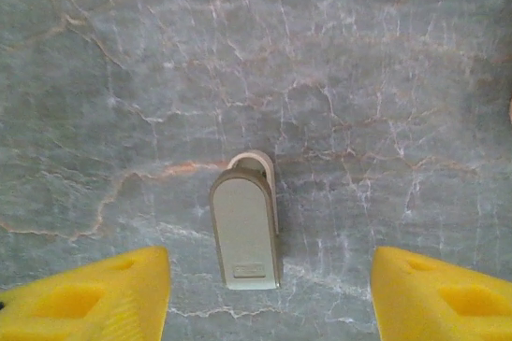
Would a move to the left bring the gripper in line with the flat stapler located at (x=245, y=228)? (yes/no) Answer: Yes
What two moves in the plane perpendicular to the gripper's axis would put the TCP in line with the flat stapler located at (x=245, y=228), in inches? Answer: left by 0.4; down by 1.6
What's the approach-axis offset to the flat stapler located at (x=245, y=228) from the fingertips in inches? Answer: 2.3
